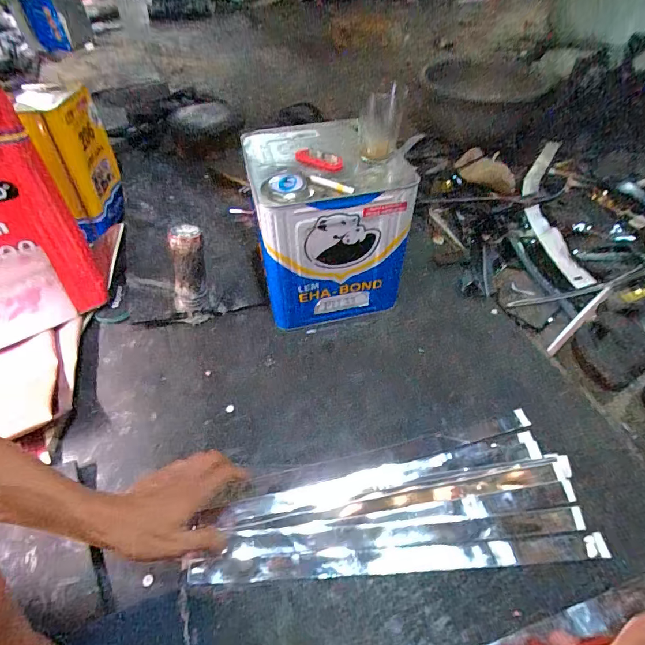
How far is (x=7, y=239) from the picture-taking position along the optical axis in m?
0.57

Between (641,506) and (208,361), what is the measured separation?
65.7cm

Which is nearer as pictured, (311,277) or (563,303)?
(311,277)

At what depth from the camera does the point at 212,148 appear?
3.743ft

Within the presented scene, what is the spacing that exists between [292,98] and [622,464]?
145.8 centimetres

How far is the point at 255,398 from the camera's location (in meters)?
0.62

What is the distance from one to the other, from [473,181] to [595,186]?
31.4cm

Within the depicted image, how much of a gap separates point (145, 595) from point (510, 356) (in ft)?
2.05

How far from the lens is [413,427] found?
1.913ft

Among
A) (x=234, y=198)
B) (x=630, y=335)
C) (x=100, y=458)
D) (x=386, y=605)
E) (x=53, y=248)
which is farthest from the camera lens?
(x=234, y=198)

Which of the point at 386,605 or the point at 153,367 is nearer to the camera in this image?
the point at 386,605

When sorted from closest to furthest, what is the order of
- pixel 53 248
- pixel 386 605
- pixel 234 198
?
pixel 386 605 < pixel 53 248 < pixel 234 198

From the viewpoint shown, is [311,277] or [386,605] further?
[311,277]

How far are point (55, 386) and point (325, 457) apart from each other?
0.43 m

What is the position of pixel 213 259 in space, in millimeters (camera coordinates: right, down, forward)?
(-230, -132, 812)

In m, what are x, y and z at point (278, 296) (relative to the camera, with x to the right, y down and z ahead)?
(-0.073, -0.044, 0.642)

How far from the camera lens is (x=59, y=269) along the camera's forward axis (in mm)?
633

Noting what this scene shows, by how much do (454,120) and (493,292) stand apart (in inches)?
27.69

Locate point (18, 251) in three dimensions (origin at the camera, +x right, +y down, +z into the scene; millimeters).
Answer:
(-462, -108, 585)

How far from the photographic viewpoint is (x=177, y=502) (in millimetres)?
401

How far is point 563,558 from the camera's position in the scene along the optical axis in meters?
0.47

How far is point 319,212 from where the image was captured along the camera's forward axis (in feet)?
1.74

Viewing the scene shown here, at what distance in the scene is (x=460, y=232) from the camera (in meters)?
0.89
